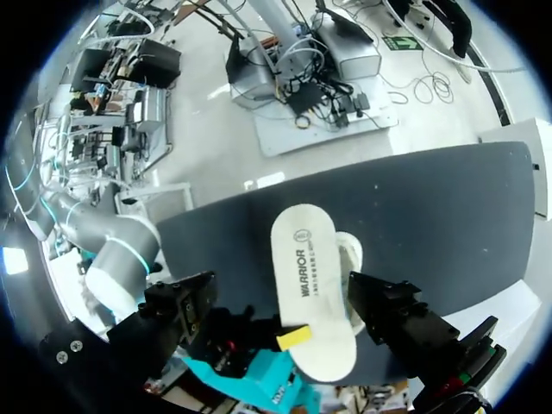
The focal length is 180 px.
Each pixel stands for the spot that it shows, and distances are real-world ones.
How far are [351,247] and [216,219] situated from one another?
0.297m

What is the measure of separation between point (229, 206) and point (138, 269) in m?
0.231

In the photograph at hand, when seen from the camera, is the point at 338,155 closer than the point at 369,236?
No

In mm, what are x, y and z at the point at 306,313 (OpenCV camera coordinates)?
(24, 108, 176)

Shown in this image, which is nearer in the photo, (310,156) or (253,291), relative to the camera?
(253,291)

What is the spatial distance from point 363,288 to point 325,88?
3.382ft

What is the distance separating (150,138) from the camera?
1432mm

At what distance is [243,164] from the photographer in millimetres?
1169

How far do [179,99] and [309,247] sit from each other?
6.299 ft

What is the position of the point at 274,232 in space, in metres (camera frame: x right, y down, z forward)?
(-0.009, 0.018, 0.180)

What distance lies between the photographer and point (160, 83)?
1218 millimetres

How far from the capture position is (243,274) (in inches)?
16.14

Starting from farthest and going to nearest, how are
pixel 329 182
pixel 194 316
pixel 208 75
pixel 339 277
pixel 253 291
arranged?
pixel 208 75 → pixel 253 291 → pixel 329 182 → pixel 339 277 → pixel 194 316

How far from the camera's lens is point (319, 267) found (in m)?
0.171

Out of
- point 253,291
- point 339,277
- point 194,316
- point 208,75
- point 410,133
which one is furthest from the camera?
point 208,75

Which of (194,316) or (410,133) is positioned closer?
(194,316)

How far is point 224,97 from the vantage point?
1.135 meters

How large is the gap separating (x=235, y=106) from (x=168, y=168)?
92.2cm

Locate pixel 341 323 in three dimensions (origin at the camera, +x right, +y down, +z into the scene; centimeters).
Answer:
(6.3, 12.0, 16.6)

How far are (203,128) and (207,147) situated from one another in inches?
6.86

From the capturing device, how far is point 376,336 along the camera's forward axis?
0.065 m

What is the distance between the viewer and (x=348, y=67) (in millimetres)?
620

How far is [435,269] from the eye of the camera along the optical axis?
24.8 centimetres
